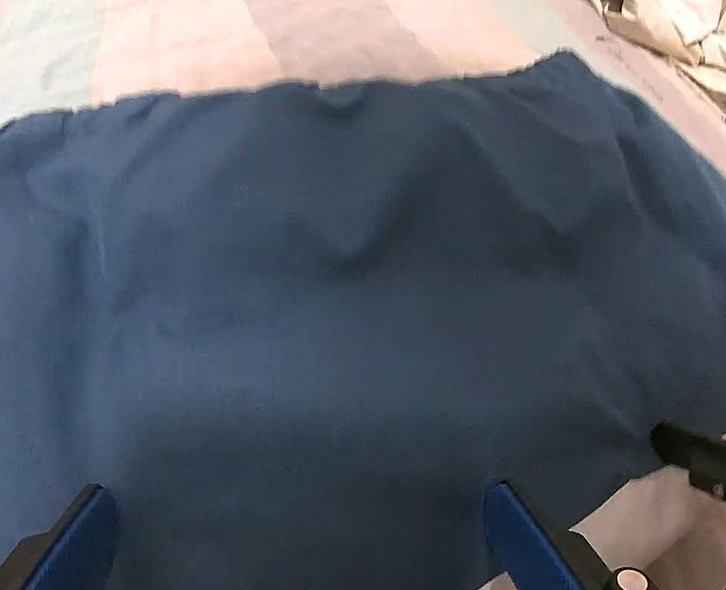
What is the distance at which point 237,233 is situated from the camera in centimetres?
15.0

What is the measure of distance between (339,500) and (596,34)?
0.67m

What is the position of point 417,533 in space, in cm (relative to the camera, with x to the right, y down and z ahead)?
(1.7, 6.6, 11.7)

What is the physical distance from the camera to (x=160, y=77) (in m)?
0.29

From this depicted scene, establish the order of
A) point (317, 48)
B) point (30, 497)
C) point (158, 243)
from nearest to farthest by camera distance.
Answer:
point (30, 497) → point (158, 243) → point (317, 48)

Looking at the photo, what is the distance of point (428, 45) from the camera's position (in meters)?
0.36

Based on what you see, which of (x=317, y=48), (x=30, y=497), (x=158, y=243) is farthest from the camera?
(x=317, y=48)

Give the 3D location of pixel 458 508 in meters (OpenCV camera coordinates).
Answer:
(0.029, 0.061, 0.123)

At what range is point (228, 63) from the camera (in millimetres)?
299

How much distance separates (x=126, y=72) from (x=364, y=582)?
0.36 m

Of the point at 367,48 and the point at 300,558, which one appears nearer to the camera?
the point at 300,558

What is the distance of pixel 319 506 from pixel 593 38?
646mm

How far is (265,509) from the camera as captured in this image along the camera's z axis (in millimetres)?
111

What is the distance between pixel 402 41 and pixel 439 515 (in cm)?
36.5

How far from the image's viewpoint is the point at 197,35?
325 mm

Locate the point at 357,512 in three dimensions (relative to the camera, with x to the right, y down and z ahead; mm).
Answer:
(-1, 58, 116)

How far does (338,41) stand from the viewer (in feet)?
1.08

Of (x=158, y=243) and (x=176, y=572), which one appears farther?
(x=158, y=243)

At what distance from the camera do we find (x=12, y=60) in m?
0.31

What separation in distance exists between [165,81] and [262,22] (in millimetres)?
110

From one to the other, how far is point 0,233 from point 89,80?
22.1 cm

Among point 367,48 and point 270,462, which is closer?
point 270,462

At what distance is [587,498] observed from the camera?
135 mm
